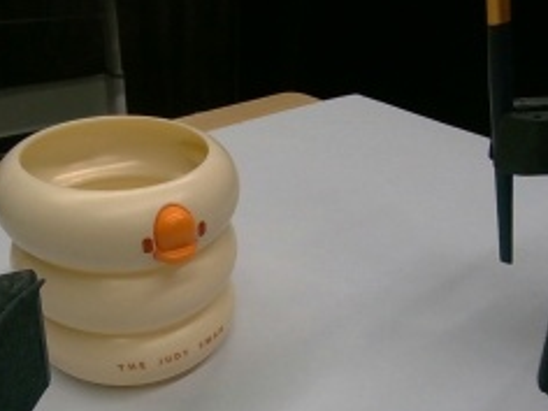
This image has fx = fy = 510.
Prompt: Measure the width of the cup from the image. Report lengths in centimeters.
Response: Approximately 9.5 cm.

Prompt: Which is farther from the spot the photo was taken from, the stick or the cup?
Response: The more distant is the stick.

